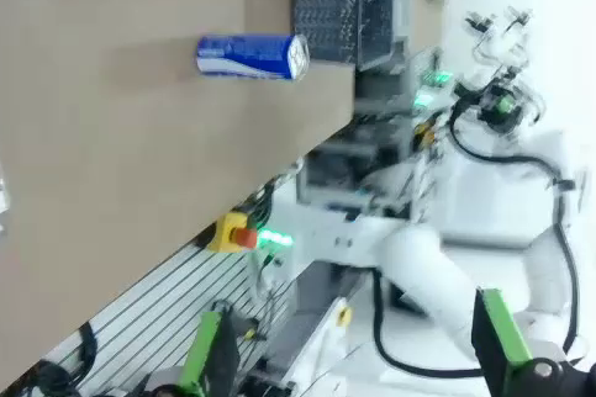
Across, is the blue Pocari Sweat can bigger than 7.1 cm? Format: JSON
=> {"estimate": false}
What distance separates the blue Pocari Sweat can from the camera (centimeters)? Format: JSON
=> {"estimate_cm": 49.6}
